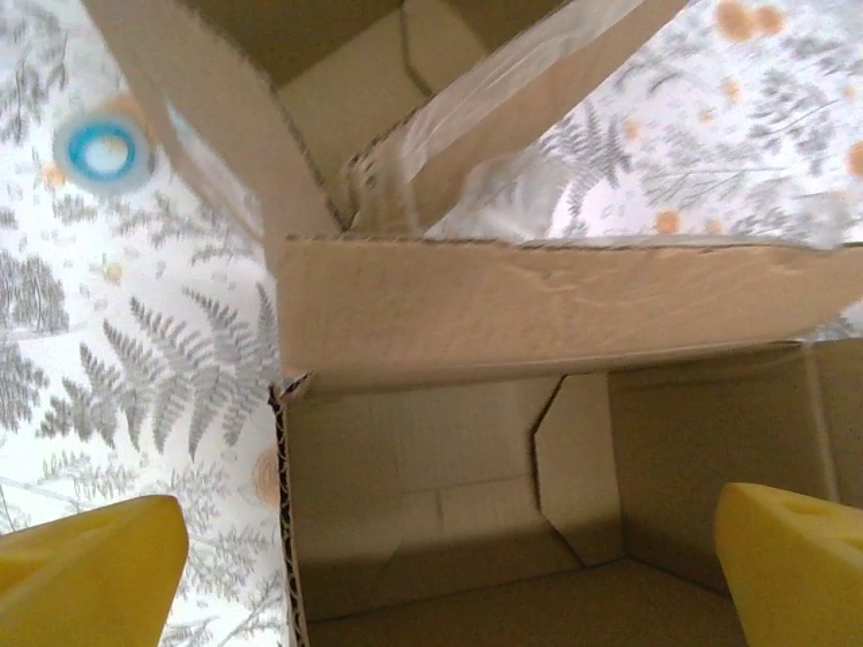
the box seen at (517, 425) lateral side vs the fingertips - Right.
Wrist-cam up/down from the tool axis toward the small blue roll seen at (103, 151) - Up.
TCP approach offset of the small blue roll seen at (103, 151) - 25.9 centimeters.
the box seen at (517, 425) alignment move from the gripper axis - 5.3 centimeters right, then 15.0 centimeters down.
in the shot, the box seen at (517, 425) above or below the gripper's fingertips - Above.
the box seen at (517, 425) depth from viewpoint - 36.4 centimeters.
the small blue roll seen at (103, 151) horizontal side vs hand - Left.
